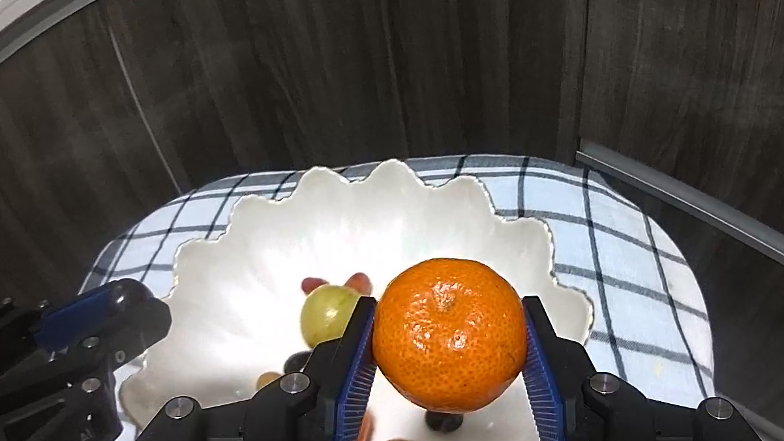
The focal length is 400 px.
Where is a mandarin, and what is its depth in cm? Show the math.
Position in the image: (447, 321)
Endpoints: (372, 335), (526, 335)
Span in the image = 526 − 372 = 154 px
True span ≈ 3.9 cm
Distance = focal length × true span / span in the image = 400 × 3.9 / 154 = 10.1 cm
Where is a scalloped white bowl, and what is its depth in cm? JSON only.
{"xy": [237, 297], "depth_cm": 26.8}
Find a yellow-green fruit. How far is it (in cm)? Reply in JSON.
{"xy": [328, 309], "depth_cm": 22.4}
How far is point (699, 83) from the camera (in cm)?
34.7
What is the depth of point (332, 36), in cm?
60.2
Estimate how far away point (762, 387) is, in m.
0.432
